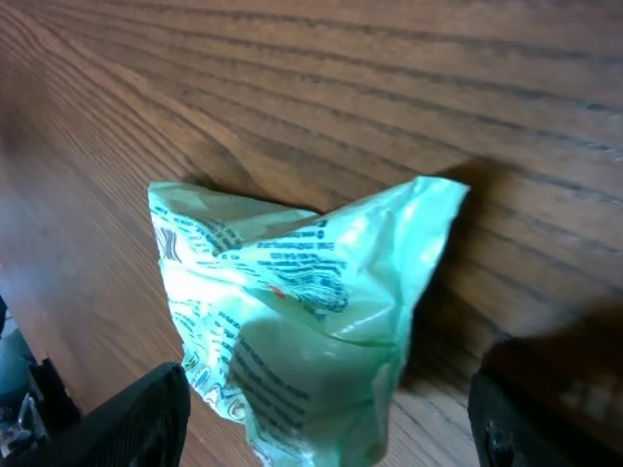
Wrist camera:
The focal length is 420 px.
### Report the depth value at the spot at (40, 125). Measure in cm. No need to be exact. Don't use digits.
twenty-nine centimetres

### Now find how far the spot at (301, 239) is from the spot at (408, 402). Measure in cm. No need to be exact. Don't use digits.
six centimetres

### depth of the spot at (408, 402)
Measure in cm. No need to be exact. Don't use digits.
eleven centimetres

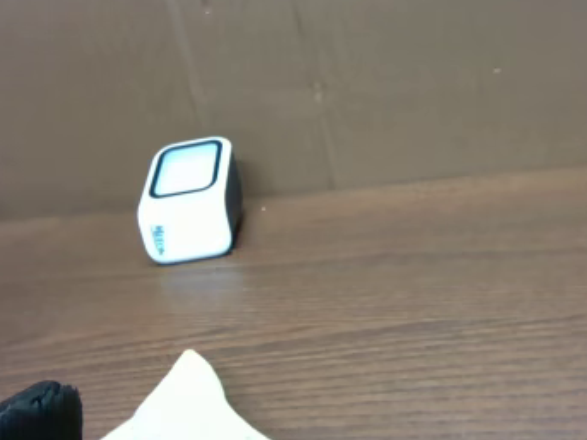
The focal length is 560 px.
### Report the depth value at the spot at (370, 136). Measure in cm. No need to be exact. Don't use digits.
sixty-three centimetres

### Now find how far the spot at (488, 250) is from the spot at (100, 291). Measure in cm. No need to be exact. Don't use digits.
thirty-seven centimetres

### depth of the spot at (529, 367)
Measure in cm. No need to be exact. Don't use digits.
thirty-four centimetres

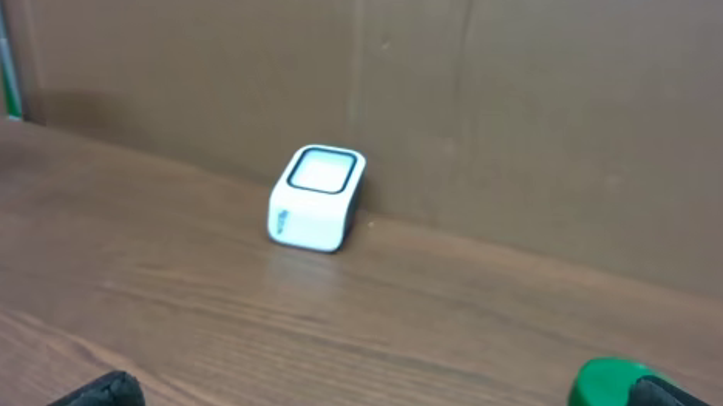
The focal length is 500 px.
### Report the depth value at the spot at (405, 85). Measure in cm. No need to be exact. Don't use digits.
sixty-three centimetres

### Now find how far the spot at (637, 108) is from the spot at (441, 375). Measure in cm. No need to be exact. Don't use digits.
thirty-six centimetres

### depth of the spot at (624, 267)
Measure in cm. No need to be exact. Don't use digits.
fifty-nine centimetres

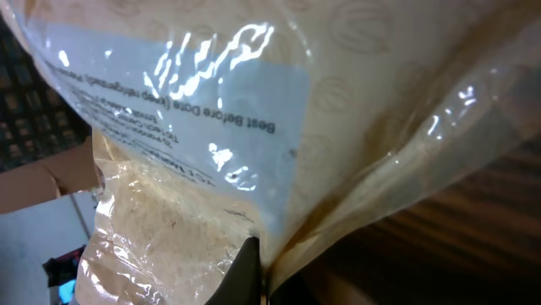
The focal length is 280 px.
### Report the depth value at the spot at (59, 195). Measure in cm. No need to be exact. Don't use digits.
seventy-one centimetres

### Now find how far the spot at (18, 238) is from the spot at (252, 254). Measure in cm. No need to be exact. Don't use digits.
three hundred seventy-eight centimetres

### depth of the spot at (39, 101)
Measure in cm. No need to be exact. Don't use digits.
forty centimetres

